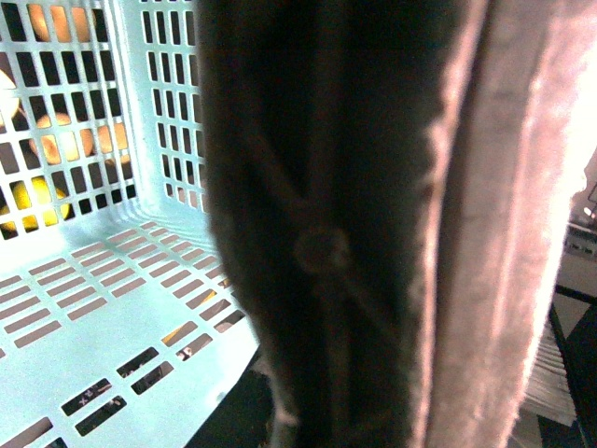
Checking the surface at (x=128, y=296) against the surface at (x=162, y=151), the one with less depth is the surface at (x=128, y=296).
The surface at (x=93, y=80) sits 279 millimeters from the camera.
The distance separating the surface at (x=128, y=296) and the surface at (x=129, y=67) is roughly 176 millimeters.
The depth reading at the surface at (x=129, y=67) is 289 millimeters.
